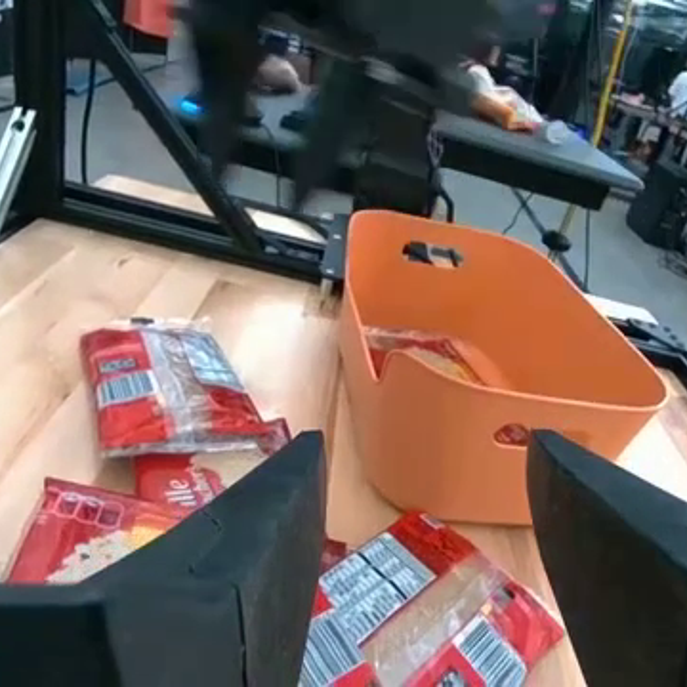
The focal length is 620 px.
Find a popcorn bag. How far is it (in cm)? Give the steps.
Location: (174, 403)
Endpoints: (93, 391), (240, 380)
Apparent size = sqrt((240 - 93)^2 + (391 - 380)^2) = 147 px
Physical size: about 9.7 cm
Depth = focal length * physical size / apparent size = 620 * 9.7 / 147 = 40.9 cm
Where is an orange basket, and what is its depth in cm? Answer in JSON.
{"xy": [573, 382], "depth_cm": 49.0}
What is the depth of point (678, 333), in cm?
324.7
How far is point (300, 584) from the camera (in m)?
0.083
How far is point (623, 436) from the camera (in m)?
0.374
